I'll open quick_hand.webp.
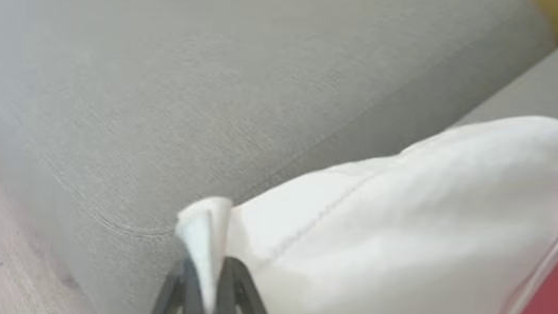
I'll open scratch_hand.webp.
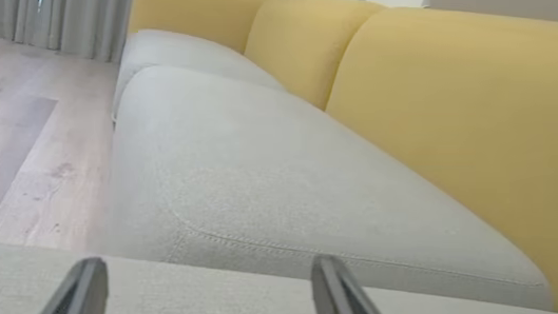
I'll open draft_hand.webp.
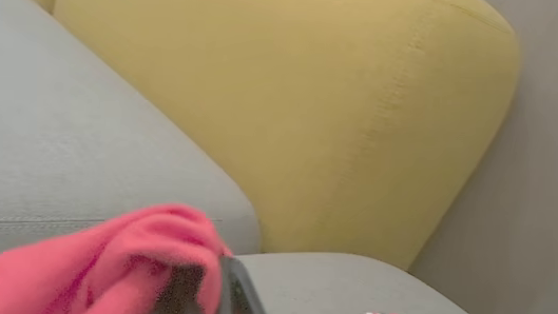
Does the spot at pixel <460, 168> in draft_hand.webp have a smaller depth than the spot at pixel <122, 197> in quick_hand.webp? No
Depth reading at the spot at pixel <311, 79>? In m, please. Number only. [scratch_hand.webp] 1.799
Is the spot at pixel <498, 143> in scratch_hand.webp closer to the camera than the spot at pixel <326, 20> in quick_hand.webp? No
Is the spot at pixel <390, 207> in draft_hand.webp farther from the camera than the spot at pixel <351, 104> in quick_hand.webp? Yes
